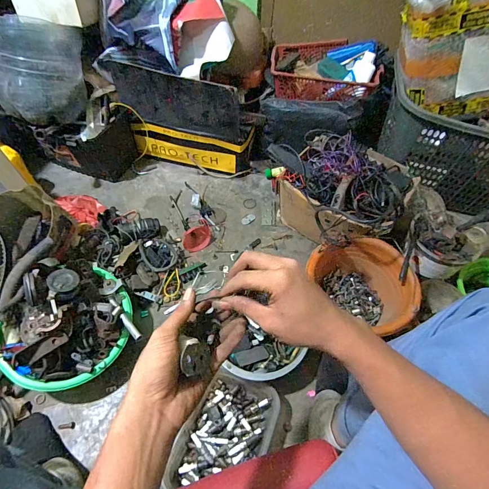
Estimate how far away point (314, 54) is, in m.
1.034
